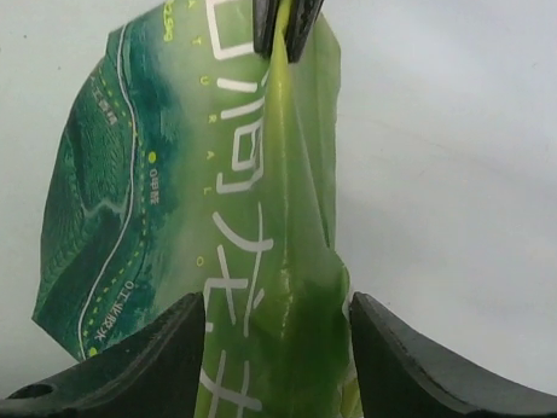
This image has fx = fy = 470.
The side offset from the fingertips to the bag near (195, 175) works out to 0.03 m to the left.
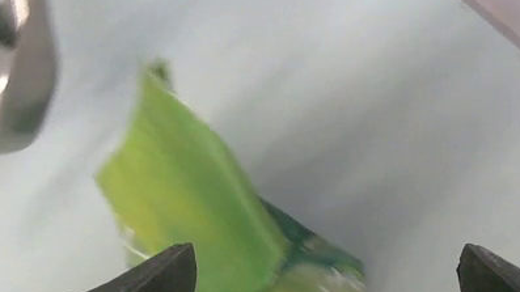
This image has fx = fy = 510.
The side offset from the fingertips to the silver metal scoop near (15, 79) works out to 0.22 m to the left.
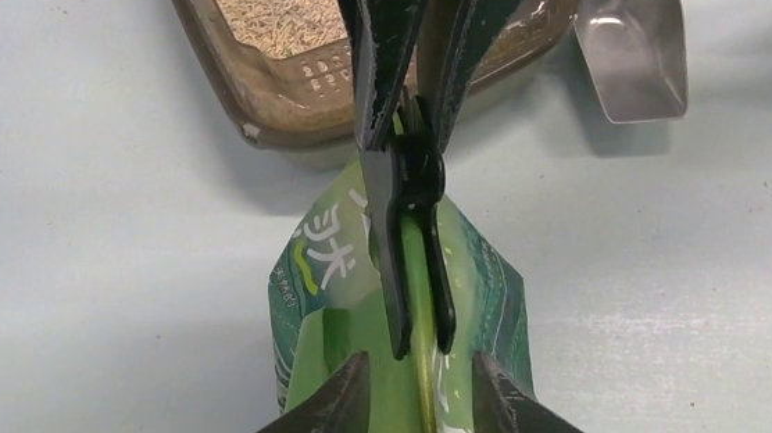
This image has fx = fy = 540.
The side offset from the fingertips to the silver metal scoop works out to 0.16 m to the right.
